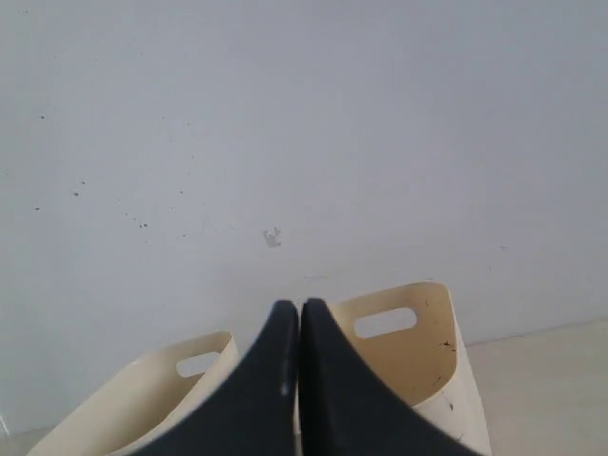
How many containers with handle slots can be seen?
There are two containers with handle slots.

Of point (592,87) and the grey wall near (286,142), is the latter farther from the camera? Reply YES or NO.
YES.

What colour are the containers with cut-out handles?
Cream or beige

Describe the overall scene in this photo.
Two cream containers with cut-out handles sit side by side on a pale surface in front of a plain, light grey wall with a few small marks. Dark, pointed gripper fingers reach up from the bottom edge of the picture.

